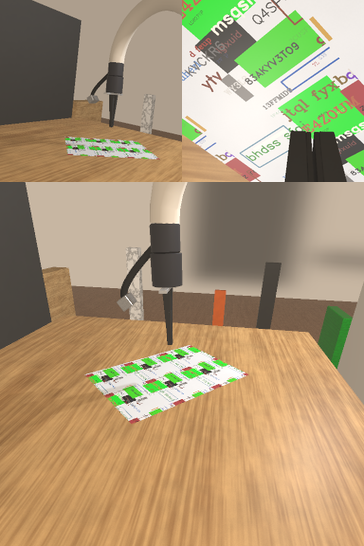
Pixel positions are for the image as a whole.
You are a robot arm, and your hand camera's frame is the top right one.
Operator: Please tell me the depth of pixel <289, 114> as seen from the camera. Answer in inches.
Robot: In camera coordinates, pixel <289, 114> has a depth of 7.6 inches.
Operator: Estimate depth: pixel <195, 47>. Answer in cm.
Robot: Looking through the camera, pixel <195, 47> is about 17.2 centimeters away.
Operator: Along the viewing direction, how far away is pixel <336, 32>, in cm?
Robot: The camera sees pixel <336, 32> at a depth of 16.0 centimeters.
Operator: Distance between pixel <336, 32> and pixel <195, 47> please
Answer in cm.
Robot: A straight line from pixel <336, 32> to pixel <195, 47> would be 7.2 centimeters long.
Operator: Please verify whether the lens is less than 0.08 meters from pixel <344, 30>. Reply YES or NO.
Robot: NO
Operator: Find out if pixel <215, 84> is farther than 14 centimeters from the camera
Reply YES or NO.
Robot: YES
